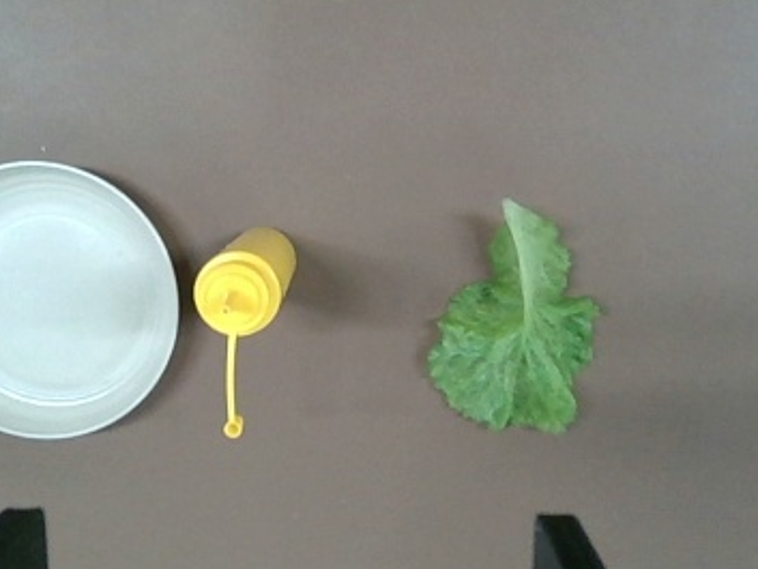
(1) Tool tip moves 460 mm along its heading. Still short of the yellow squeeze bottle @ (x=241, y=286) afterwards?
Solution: no
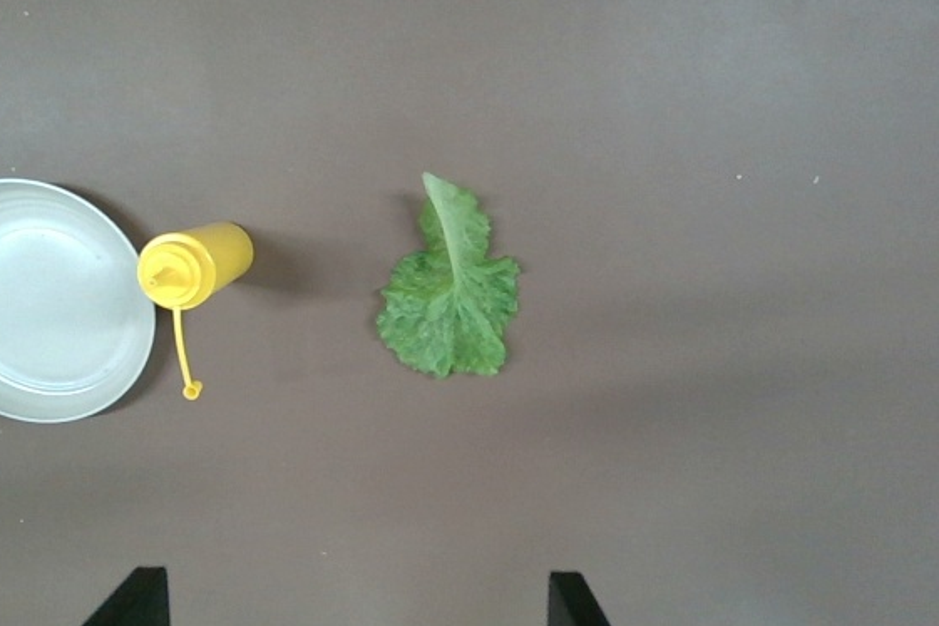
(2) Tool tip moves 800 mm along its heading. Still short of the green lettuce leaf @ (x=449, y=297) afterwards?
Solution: no
